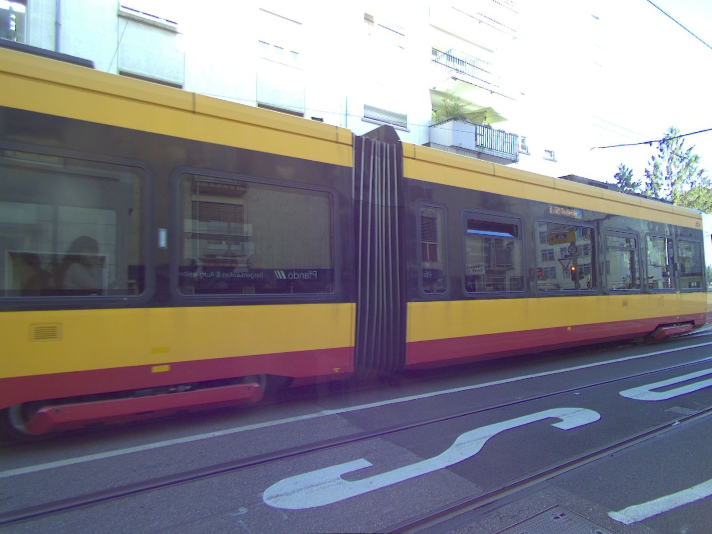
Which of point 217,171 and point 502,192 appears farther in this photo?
point 502,192

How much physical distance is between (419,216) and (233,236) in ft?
8.79

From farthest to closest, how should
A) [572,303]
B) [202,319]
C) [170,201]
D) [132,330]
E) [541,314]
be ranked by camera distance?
[572,303] → [541,314] → [170,201] → [202,319] → [132,330]

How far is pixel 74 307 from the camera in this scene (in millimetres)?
3740

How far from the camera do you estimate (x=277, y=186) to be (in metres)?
4.81

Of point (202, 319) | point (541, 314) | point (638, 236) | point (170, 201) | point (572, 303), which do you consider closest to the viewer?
point (202, 319)

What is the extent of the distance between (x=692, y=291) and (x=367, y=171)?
1051cm

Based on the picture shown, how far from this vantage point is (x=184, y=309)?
13.9 feet

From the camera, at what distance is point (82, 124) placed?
12.6 feet

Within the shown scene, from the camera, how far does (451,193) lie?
21.1 ft

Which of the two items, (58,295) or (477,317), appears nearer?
(58,295)

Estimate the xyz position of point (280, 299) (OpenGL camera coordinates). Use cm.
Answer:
(-83, -34, -479)

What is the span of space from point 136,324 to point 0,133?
1813 millimetres

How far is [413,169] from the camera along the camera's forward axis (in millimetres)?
6043

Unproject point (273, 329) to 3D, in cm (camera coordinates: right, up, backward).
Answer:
(-88, -65, -472)

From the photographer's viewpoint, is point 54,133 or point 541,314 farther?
point 541,314

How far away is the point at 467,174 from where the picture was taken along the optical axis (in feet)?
21.7

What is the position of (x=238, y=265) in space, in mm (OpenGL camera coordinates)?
(-1341, 17, -5021)

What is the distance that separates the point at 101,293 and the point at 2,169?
2.67 m

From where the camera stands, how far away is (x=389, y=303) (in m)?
5.66

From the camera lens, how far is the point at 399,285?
5.82 metres

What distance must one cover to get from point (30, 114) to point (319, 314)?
323cm

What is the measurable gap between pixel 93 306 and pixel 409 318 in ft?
12.3
